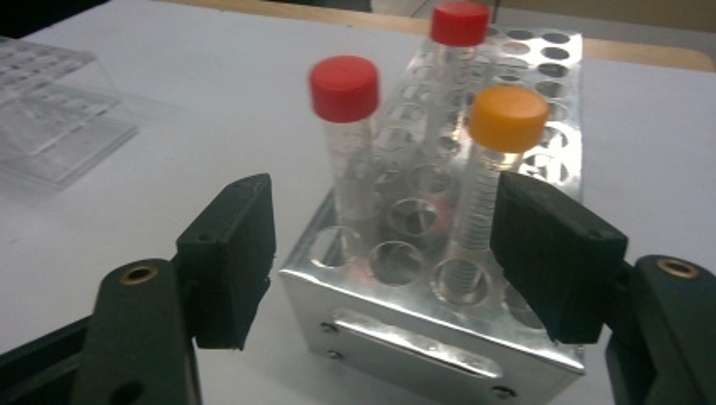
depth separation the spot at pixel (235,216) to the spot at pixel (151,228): 16.8 cm
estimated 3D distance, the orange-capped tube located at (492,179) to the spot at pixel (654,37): 224.3 cm
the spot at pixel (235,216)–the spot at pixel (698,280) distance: 8.7 cm
